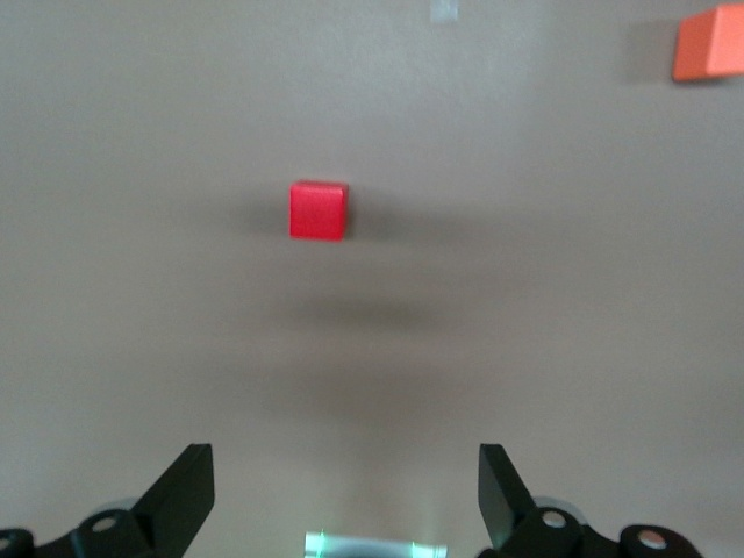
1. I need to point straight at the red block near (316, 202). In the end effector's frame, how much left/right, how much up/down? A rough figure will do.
Left: 4 centimeters, then up: 11 centimeters.
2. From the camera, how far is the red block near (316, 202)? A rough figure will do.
Approximately 40 centimeters.
